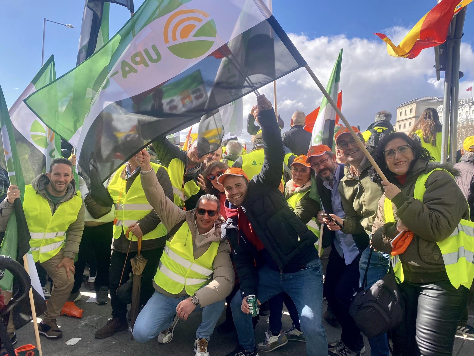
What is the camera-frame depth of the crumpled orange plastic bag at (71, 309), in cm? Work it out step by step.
Edges: (62, 308), (83, 311)
Physical size parallel to the image plane ≈ 27.2 cm
Size in the image = √((83 - 62)² + (311 - 308)²) = 21 px
Focal length ≈ 330 px
Distance from the camera = focal length · physical size / size in the image = 330 · 27.2 / 21 = 427.4 cm
